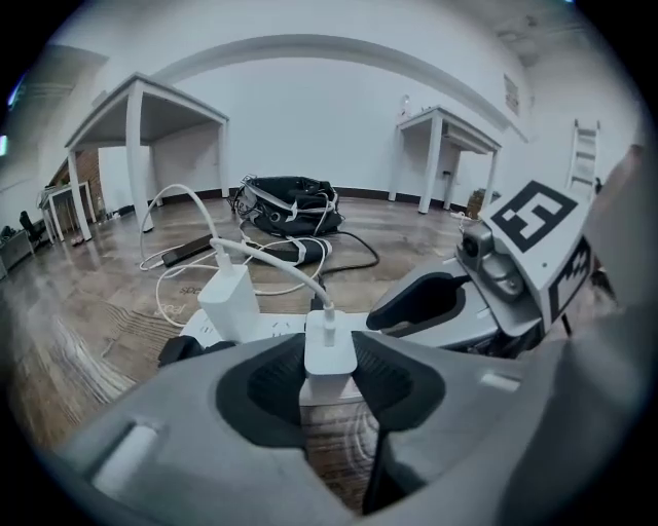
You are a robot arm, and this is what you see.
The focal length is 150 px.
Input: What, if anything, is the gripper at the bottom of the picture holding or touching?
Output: The gripper is holding a white plug-in charger with a cable attached.
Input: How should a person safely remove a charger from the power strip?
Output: Grip its body, not the cable.
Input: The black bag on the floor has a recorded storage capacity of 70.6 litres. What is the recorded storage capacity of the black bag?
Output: 70.6 litres
Input: Estimate how far from the lens the small white charger at (330, 354) is.
Output: 3.4 inches.
Input: Can you estimate how far the surface at (376, 370) is from the small white charger at (330, 354)?
Output: 1.2 inches.
Input: What's the straight distance from the surface at (282, 126) over to the surface at (390, 133)?
Output: 38.9 inches.
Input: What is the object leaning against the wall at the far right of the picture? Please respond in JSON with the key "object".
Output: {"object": "ladder"}
